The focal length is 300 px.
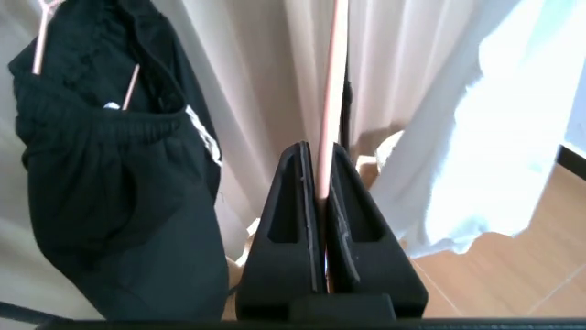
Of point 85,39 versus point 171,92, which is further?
point 171,92

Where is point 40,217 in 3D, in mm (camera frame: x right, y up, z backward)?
(-212, -47, -254)

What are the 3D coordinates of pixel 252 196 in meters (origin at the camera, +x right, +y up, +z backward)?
(-0.142, -0.127, -1.142)

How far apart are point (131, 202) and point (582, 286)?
141.9 centimetres

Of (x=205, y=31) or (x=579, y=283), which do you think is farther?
(x=579, y=283)

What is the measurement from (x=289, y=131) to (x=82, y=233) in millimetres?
753

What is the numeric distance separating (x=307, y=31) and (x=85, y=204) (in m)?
0.710

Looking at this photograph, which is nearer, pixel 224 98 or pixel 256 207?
pixel 224 98

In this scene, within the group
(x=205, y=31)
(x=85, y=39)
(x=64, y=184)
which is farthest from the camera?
(x=205, y=31)

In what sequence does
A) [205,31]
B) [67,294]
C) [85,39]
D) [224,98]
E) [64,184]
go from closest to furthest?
[64,184], [85,39], [205,31], [224,98], [67,294]

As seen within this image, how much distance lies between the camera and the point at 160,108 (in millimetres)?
431

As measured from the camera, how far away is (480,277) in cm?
108.3

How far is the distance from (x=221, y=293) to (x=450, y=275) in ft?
3.083

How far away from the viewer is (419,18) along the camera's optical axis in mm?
943

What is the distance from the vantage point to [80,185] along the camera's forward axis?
0.929ft

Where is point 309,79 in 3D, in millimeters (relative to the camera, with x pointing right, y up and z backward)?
(62, 256, -915)

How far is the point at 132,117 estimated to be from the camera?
13.62 inches

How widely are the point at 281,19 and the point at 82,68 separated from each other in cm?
45.5

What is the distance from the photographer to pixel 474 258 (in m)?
1.125

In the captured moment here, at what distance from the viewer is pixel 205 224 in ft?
1.660

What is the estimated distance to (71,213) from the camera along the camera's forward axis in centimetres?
27.0

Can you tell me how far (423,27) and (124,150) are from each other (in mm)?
996

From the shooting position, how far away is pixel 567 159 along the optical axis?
1250mm
